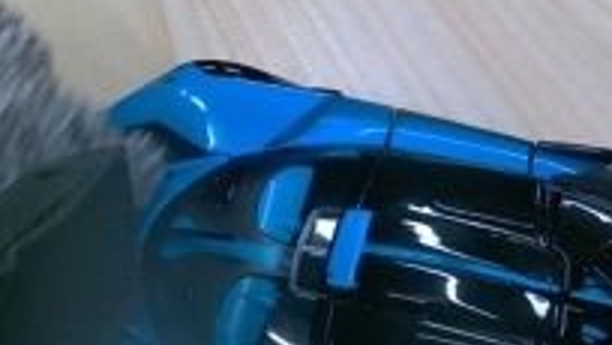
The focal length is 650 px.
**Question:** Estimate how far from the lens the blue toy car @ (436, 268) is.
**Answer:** about 90 mm

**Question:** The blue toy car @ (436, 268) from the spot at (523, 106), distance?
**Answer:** about 62 mm

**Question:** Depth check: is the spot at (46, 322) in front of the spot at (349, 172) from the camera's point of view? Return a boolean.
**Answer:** true

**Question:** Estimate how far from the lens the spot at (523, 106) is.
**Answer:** about 137 mm

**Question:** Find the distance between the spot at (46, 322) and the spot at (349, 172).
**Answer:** about 50 mm

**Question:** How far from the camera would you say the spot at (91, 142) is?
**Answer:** about 98 mm

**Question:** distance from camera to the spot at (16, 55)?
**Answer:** about 103 mm

